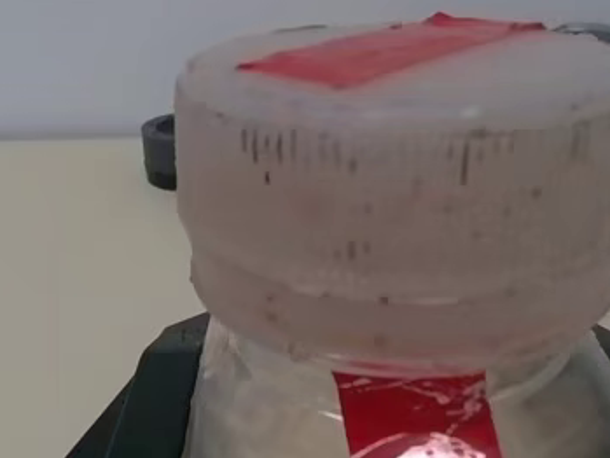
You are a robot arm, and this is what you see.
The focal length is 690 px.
[INFO] depth to the spot at (395,387): 62mm.
[INFO] viewer distance to the spot at (381,373): 61mm.
[INFO] depth reading for the spot at (235,322): 63mm.
[INFO] the spot at (284,329) depth estimate: 61mm.
[INFO] the spot at (339,348) range from camera: 61mm.
[INFO] dist the spot at (284,329) to the spot at (235,322): 5mm.
[INFO] d(the spot at (339,348), the spot at (381,373)): 4mm.
